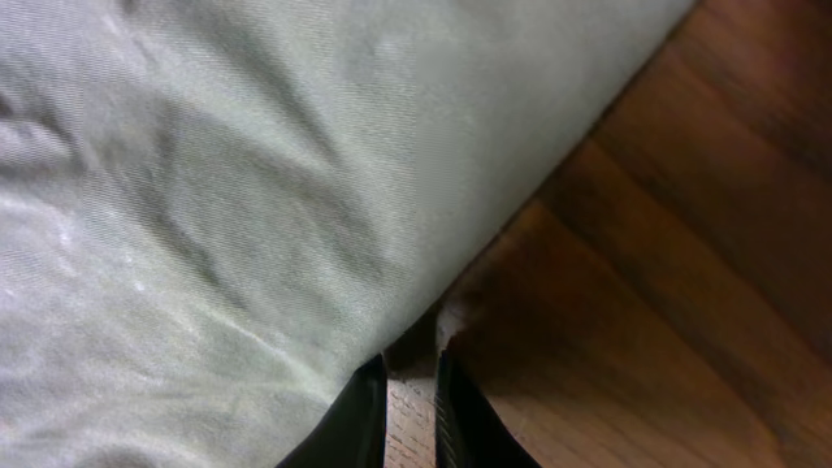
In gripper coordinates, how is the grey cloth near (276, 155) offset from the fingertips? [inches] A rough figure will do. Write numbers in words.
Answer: left one inch, up two inches, forward one inch
